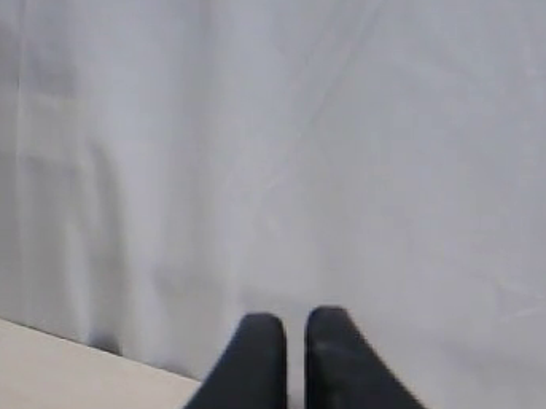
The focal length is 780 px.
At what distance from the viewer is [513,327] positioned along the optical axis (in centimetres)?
71.2

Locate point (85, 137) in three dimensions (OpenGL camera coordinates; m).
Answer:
(-0.203, 0.072, -0.844)

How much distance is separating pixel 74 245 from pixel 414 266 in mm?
390

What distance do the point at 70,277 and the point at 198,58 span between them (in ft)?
1.010

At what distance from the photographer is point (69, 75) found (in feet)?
2.726

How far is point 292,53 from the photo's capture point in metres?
0.741

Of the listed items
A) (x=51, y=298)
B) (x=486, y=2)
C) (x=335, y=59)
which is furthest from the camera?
(x=51, y=298)

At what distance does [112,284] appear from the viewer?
2.926 ft

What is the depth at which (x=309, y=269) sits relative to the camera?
2.575 ft

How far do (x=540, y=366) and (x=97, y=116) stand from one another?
502 mm

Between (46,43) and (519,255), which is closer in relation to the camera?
(519,255)

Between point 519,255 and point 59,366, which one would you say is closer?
point 519,255

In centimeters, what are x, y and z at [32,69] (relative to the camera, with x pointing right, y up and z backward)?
(-26.0, 14.7, -84.6)

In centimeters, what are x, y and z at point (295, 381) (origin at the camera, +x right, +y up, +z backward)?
(2.3, -18.4, -82.2)

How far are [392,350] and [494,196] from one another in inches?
7.25

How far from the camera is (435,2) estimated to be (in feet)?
2.217

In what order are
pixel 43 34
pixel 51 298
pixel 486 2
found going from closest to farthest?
pixel 486 2, pixel 43 34, pixel 51 298

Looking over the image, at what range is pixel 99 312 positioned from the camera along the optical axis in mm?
911

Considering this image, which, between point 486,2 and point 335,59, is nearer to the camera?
point 486,2

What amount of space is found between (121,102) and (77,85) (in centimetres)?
5.4

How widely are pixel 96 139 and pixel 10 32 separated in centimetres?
14.9

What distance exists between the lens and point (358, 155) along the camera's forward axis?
2.416 ft

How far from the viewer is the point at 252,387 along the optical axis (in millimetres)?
91
